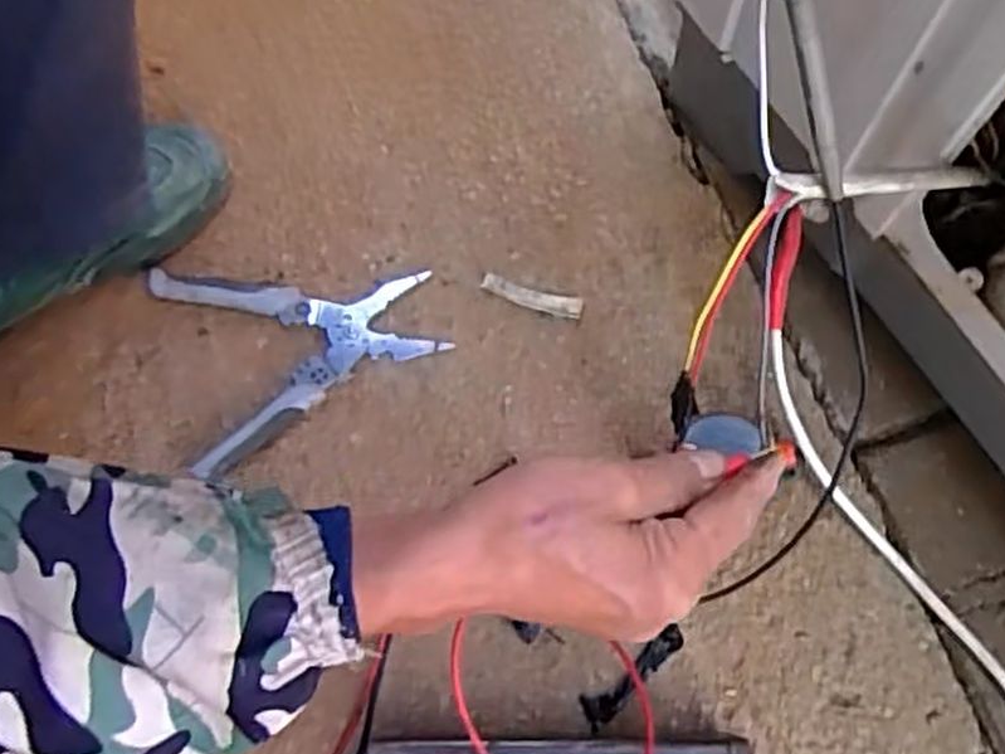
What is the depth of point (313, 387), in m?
0.587
